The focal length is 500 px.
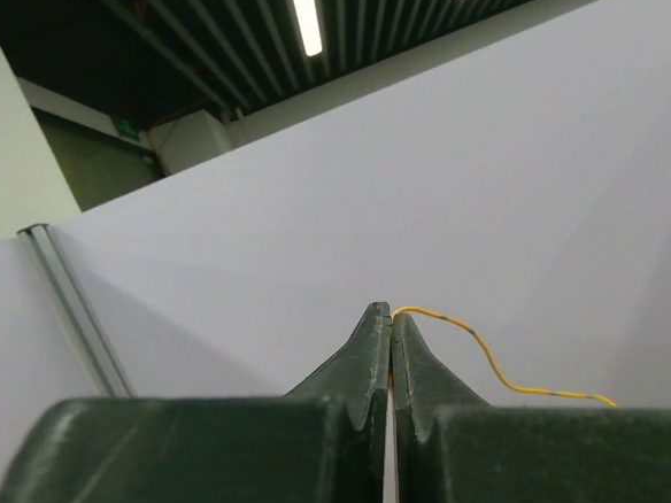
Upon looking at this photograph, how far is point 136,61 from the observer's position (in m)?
3.566

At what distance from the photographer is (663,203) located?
2.321ft

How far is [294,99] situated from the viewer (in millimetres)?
4542

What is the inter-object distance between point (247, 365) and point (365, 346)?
0.664 metres

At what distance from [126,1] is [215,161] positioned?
2.836 m

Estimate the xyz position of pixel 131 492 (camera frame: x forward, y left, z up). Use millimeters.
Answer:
(32, 13, -15)

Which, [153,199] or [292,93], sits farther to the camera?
[292,93]

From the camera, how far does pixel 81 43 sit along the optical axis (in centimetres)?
320.2

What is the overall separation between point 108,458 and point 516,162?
748 millimetres

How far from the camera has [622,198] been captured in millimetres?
709

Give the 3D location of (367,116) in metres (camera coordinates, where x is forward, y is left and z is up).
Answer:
(0.711, -0.047, 0.193)

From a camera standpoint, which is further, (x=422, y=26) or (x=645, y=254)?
(x=422, y=26)

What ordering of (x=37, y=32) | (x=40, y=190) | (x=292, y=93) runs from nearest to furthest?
(x=40, y=190), (x=37, y=32), (x=292, y=93)

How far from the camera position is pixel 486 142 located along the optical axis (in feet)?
2.328

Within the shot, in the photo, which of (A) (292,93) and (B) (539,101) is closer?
(B) (539,101)

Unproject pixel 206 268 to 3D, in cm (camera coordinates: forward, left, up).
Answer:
(73.3, 18.1, -2.4)

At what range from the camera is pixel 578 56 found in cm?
69.5

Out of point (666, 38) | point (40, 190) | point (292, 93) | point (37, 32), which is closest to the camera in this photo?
point (666, 38)

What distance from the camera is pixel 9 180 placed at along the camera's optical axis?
59.30 inches

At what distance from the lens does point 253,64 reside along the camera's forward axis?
4.077 m

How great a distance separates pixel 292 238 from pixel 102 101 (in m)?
3.651

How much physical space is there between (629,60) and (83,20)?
10.456 ft

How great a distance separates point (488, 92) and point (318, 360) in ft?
1.526
